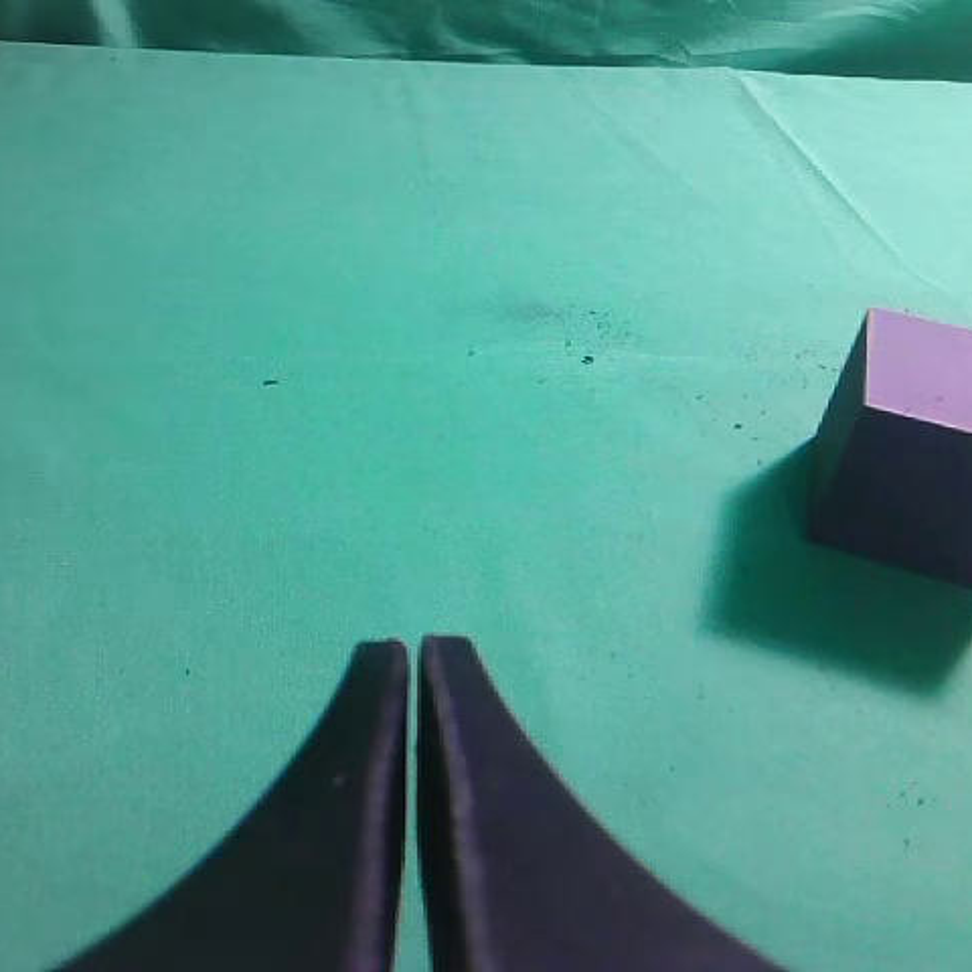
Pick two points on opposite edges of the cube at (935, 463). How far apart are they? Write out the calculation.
True span ~ 8.1 cm
Edge pixels: (911, 569), (967, 328)
Span in pixels = sqrt((967 - 911)**2 + (569 - 328)**2) = 247 px
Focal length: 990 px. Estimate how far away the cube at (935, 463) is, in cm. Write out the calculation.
Depth = focal length * true span / span in pixels = 990 * 8.1 / 247 = 32.5 cm
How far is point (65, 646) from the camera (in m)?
0.293
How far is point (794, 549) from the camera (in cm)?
33.6
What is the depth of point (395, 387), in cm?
39.7
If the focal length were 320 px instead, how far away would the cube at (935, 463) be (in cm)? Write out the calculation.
Depth = focal length * true span / span in pixels = 320 * 8.1 / 247 = 10.5 cm
